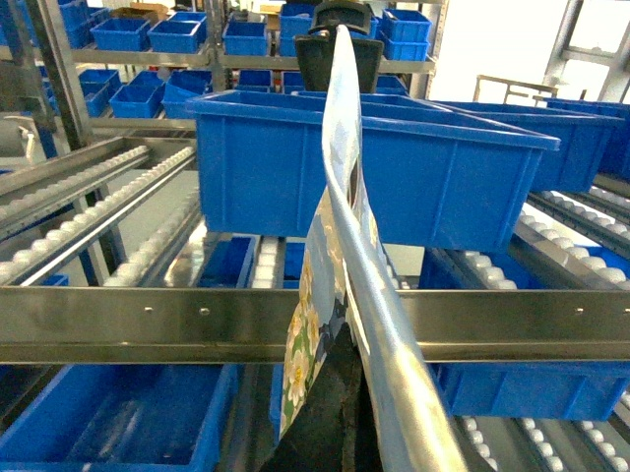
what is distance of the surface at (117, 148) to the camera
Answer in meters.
Maybe 1.162 m.
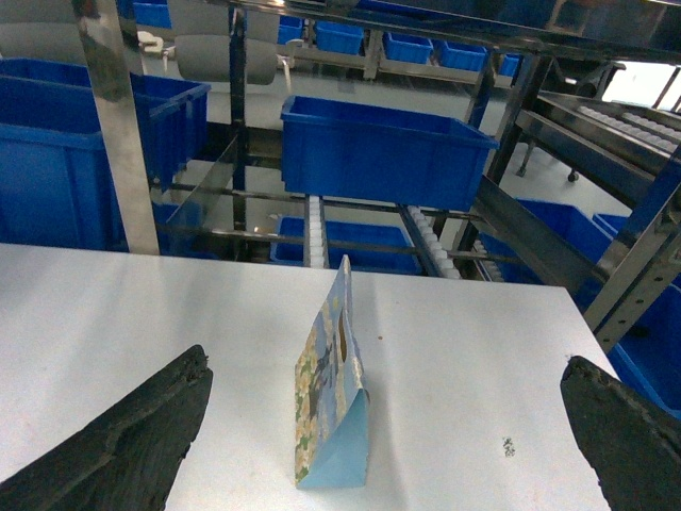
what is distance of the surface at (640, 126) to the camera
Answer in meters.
Maybe 1.159 m.
